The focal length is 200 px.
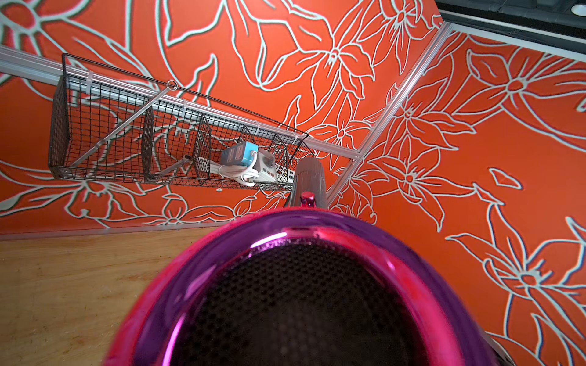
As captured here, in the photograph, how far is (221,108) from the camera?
20.18 inches

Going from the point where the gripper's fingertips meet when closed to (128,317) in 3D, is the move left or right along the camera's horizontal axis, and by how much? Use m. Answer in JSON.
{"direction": "left", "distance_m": 0.048}

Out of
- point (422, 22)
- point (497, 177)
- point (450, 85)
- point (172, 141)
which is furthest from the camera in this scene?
point (450, 85)

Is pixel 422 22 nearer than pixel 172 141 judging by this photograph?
No

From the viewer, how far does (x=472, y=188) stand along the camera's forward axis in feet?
2.146

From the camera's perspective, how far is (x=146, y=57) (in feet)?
1.227

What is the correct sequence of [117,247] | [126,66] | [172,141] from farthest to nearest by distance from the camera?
[117,247] > [172,141] > [126,66]

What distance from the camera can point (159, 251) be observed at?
56.1cm

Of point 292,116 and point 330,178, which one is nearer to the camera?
point 292,116

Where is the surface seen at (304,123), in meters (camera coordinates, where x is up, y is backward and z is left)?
(0.165, -0.675, -0.025)

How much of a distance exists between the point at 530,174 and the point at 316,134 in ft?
2.019

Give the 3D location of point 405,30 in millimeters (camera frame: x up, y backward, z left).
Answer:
(439, -655, -349)

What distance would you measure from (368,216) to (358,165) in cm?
21.9

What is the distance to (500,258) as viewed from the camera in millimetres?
592

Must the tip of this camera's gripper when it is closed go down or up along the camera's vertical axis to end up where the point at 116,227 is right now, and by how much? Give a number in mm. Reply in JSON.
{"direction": "down", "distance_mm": 78}

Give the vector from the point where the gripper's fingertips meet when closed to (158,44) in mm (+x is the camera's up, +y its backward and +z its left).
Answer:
(276, -277, 252)

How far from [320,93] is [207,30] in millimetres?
345

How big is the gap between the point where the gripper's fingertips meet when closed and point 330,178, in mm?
824

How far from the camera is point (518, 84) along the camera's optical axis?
0.600 metres

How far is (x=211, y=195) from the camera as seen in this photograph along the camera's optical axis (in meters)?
0.667

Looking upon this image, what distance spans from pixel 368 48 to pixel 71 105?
0.716m

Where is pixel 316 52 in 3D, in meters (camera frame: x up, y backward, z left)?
(0.309, -0.545, -0.052)

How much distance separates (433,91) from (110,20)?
91.0 centimetres

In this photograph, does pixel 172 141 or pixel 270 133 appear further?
pixel 270 133

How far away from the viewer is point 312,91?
0.614 metres

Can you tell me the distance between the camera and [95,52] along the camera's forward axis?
0.339 meters

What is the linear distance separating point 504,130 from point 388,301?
820 millimetres
